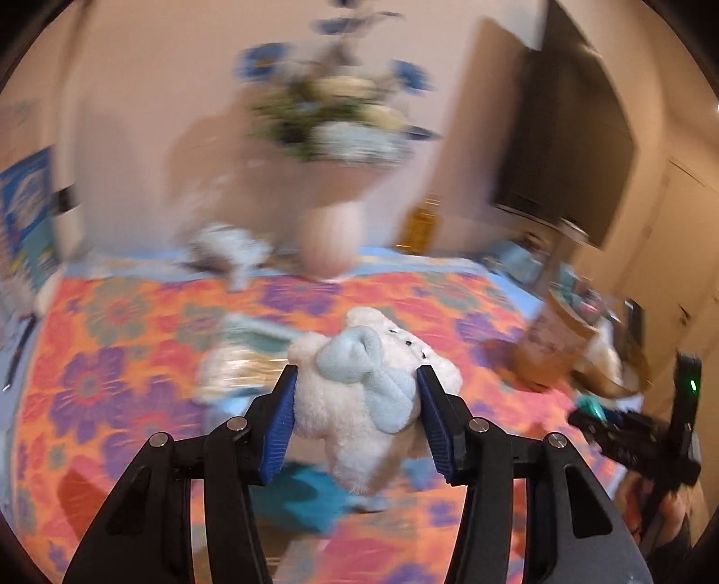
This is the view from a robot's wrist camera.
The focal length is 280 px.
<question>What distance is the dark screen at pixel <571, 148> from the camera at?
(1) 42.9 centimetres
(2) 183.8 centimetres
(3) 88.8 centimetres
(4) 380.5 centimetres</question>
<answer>(1) 42.9 centimetres</answer>
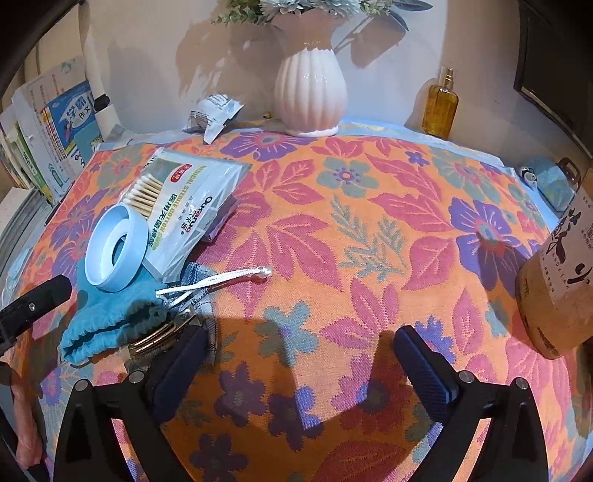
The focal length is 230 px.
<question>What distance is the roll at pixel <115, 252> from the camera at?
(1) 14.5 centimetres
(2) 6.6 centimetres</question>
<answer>(1) 14.5 centimetres</answer>
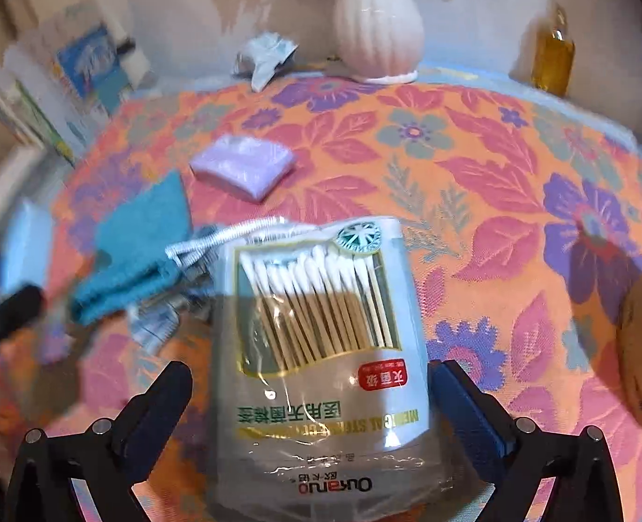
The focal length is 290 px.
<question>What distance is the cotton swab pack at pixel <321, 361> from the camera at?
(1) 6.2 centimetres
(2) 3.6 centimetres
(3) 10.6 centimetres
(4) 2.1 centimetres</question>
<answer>(3) 10.6 centimetres</answer>
